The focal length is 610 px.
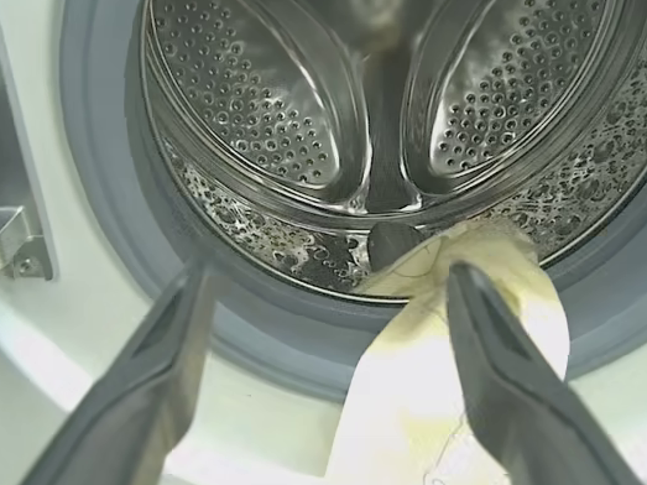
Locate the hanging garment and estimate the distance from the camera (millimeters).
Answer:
[405,479], 346 millimeters

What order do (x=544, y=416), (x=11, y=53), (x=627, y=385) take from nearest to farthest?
(x=544, y=416) < (x=11, y=53) < (x=627, y=385)

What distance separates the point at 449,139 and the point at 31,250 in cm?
43.3

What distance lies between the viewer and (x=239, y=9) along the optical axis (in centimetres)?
53.7

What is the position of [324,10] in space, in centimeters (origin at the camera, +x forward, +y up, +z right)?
(54.4, 21.4, 0.0)

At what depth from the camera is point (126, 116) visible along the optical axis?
0.259m

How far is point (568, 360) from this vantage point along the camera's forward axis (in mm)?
330

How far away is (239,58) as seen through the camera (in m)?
0.566

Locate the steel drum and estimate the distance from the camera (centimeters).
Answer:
(405, 34), 55.3 centimeters

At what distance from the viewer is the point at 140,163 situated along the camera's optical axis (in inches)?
10.98

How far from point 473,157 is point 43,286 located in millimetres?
446

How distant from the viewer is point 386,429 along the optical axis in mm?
340

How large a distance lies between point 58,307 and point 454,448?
223mm

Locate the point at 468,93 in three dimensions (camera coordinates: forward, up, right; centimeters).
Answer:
(58.5, 14.6, 14.1)

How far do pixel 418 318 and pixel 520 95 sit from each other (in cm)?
31.5

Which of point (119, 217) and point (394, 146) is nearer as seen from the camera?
point (119, 217)

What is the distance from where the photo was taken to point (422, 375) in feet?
1.108

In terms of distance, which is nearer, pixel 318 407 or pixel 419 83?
pixel 318 407

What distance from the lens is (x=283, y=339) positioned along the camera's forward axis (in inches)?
13.34
